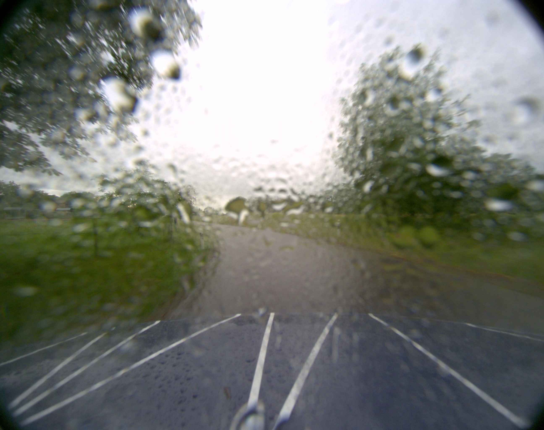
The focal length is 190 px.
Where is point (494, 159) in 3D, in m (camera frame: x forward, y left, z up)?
(9.68, -11.21, 2.91)

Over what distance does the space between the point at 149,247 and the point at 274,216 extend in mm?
16042

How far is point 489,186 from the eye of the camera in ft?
28.1

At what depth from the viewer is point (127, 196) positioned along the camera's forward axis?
10.4m

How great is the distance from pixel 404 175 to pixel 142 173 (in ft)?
43.3

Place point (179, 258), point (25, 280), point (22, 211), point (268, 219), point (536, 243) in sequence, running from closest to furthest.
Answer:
point (25, 280), point (179, 258), point (536, 243), point (268, 219), point (22, 211)

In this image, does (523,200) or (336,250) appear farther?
(523,200)

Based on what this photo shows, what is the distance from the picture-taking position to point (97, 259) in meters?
5.99

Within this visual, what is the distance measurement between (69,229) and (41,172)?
622 inches

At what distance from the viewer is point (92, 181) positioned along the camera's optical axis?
9.57 meters

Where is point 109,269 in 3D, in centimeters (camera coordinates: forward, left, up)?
(553, 475, -152)

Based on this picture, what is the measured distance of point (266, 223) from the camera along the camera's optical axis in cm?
1996

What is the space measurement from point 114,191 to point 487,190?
17122 millimetres

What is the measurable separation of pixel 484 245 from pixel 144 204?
54.7ft

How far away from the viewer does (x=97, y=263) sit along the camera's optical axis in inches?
232

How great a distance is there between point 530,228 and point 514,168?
9.15ft

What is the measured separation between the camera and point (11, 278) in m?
4.58

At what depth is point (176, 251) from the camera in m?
8.16

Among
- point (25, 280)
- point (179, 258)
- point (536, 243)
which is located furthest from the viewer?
point (536, 243)

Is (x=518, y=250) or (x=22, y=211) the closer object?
(x=518, y=250)

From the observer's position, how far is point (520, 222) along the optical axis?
9.80m

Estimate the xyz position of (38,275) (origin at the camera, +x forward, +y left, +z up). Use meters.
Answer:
(4.89, 5.99, -1.49)

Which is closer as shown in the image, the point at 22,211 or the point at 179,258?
the point at 179,258
